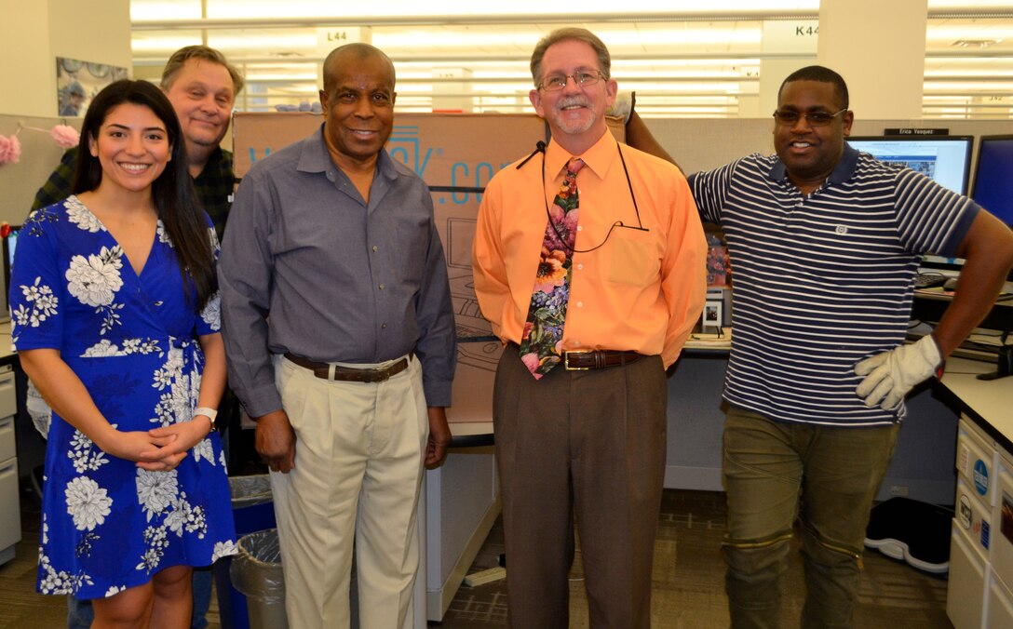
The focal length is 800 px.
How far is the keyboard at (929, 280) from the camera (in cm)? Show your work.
Endpoints: (915, 281), (948, 278)
Actual size: about 12.9 cm
Size in pixels = sqrt((948 - 915)^2 + (281 - 278)^2) = 33 px
Depth = focal length * actual size / size in pixels = 800 * 12.9 / 33 = 312.7 cm
